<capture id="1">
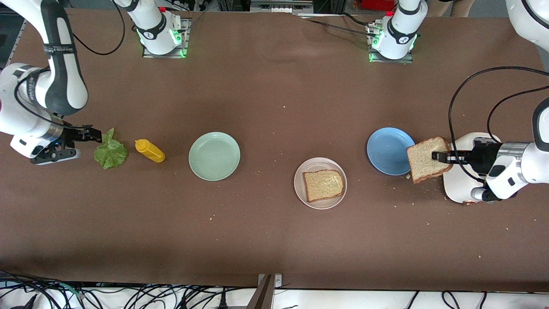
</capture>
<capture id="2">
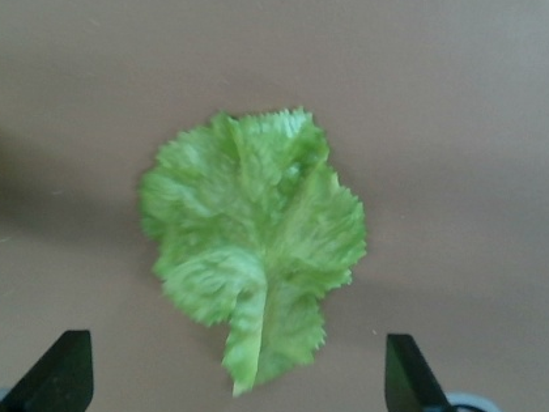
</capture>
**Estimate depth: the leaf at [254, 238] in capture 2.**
Approximately 27.3 centimeters.

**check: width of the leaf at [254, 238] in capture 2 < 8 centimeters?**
No.

